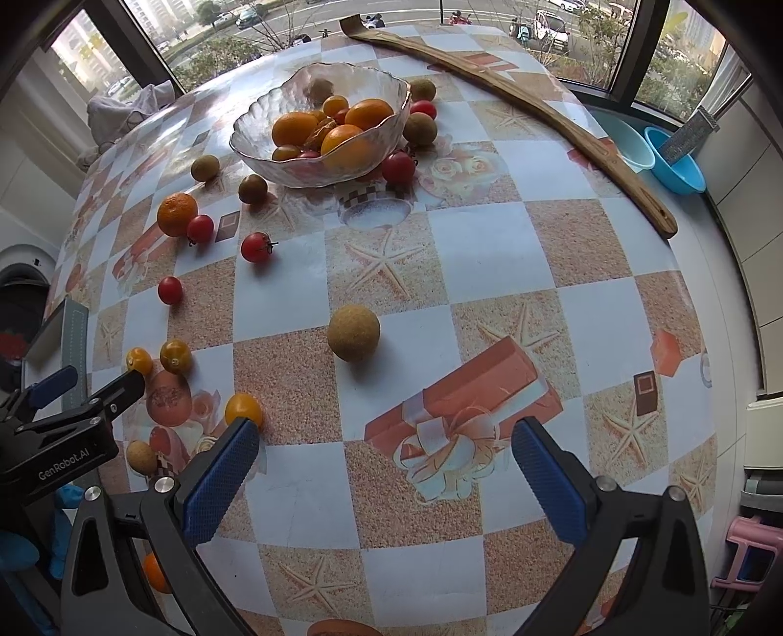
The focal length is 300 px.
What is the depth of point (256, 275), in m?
0.181
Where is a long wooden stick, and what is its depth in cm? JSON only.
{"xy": [607, 160], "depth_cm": 15.7}
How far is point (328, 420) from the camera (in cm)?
15.3
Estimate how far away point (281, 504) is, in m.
0.144
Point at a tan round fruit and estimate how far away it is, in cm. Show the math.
Position in the image: (355, 328)
Opposite edges: (353, 305), (353, 361)
Apparent size = 361 - 305 = 56 px
Physical size ~ 2.7 cm
Depth = focal length * physical size / apparent size = 300 * 2.7 / 56 = 14.5 cm
